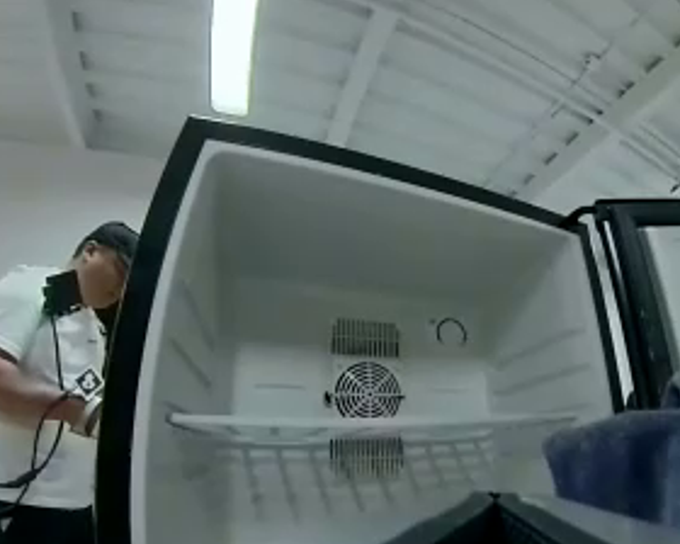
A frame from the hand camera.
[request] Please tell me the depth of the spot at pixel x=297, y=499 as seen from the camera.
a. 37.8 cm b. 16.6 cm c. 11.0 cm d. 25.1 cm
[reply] a.
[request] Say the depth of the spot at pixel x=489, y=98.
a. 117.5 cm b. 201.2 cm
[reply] b.
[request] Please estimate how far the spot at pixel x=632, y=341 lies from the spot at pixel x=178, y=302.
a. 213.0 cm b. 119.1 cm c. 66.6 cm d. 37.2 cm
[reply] d.
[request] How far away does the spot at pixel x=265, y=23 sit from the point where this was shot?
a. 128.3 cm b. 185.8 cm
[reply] b.
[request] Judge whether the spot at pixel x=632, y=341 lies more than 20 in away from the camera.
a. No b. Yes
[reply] a.
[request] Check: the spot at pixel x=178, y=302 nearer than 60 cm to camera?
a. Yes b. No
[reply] a.
